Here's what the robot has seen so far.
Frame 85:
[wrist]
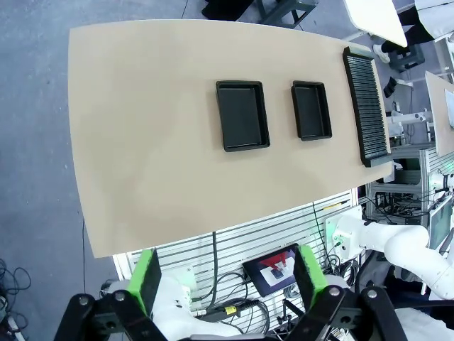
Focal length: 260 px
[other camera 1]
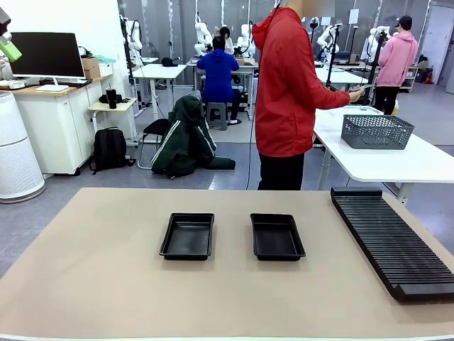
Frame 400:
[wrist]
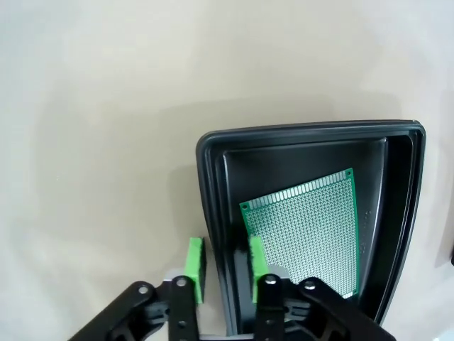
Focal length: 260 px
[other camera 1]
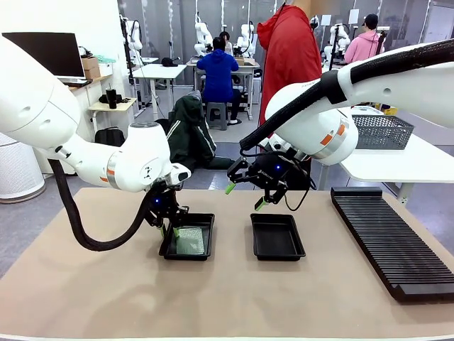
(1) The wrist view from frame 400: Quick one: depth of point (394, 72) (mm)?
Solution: 147
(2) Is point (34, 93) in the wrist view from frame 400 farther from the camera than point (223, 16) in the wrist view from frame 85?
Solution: No.
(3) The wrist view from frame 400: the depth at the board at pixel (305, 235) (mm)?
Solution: 163
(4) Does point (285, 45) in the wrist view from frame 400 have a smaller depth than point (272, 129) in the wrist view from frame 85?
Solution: Yes.
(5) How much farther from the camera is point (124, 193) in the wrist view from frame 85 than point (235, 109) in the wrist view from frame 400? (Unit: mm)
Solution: 434
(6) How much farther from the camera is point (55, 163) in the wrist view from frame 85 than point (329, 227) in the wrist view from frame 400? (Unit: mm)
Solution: 1037
